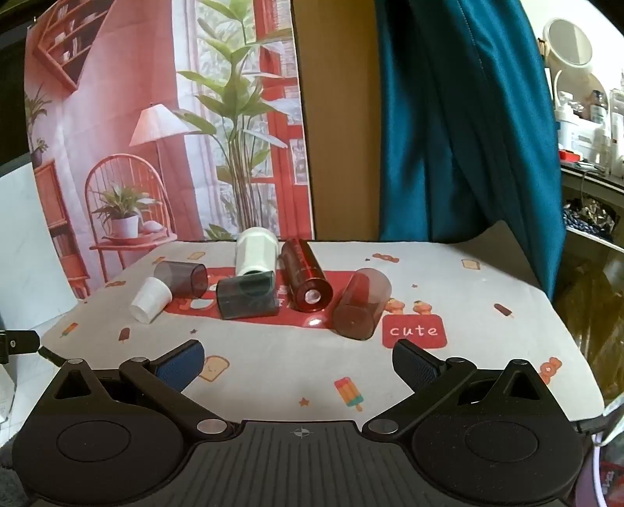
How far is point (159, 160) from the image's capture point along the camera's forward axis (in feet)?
2.800

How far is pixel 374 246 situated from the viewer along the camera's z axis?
65.9cm

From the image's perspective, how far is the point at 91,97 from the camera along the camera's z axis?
2.358 feet

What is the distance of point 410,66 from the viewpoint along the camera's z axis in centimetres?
45.8

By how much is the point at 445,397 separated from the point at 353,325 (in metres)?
0.323

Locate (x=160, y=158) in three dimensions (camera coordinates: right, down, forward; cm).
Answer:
(-47.7, -38.4, 85.1)

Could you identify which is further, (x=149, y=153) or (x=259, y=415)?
(x=149, y=153)

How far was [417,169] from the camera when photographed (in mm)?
562

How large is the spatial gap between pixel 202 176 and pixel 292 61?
466mm

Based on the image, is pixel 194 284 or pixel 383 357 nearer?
pixel 383 357

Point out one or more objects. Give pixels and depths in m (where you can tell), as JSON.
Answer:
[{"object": "large white cup", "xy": [255, 253], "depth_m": 0.510}, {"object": "blue curtain", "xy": [460, 128], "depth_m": 0.440}, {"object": "small white cup", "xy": [151, 300], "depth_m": 0.459}, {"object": "brownish clear cup", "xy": [362, 304]}, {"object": "shiny red cup", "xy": [306, 275], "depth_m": 0.460}]

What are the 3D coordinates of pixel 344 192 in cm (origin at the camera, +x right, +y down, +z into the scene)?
(11.8, -21.7, 77.2)

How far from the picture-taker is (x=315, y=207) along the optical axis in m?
0.906

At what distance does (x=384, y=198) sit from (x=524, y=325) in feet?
1.357

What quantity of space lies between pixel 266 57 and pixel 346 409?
897mm

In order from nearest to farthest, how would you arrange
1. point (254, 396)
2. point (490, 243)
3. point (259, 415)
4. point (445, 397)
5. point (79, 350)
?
point (445, 397) → point (259, 415) → point (254, 396) → point (79, 350) → point (490, 243)

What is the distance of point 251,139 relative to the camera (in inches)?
32.32

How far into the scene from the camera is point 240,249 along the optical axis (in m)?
0.545
